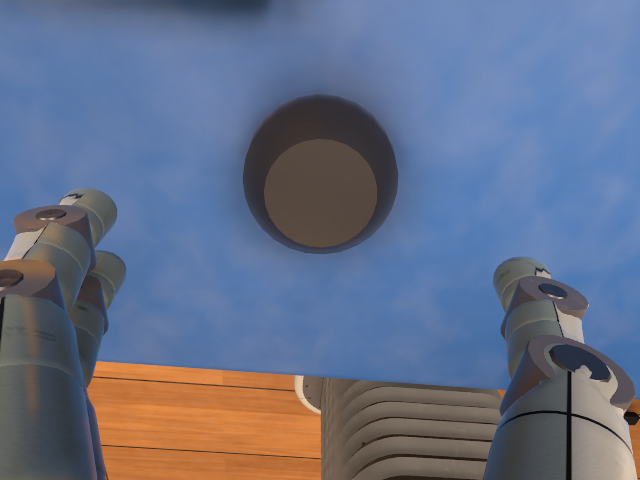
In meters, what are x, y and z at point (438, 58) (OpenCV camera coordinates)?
(0.070, -0.107, 0.211)

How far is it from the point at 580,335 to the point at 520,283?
20mm

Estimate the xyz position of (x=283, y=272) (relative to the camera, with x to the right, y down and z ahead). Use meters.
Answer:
(-0.028, 0.025, 0.274)

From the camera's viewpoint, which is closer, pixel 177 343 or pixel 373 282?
pixel 373 282

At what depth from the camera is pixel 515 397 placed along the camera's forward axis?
3.19 inches

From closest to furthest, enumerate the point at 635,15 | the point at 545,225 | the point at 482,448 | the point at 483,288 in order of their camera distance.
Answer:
the point at 635,15
the point at 545,225
the point at 483,288
the point at 482,448

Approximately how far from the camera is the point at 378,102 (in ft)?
0.726

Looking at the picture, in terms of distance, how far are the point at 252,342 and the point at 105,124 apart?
194mm

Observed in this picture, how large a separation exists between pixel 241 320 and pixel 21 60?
0.220 meters

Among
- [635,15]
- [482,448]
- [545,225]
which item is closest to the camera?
[635,15]

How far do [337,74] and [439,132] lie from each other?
7.4 centimetres

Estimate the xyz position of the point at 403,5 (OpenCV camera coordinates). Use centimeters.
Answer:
(4.6, -13.0, 19.9)

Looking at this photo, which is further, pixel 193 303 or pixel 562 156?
pixel 193 303

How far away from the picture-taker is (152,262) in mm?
270

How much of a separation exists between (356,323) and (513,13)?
231 mm

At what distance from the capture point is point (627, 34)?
0.206 meters

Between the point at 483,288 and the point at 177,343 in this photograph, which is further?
the point at 177,343

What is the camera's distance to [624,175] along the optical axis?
9.50 inches

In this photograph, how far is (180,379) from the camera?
4.359ft

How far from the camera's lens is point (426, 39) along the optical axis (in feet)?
0.678

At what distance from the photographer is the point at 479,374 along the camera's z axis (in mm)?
319

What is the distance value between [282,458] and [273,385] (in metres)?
0.428

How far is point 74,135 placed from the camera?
0.230 metres
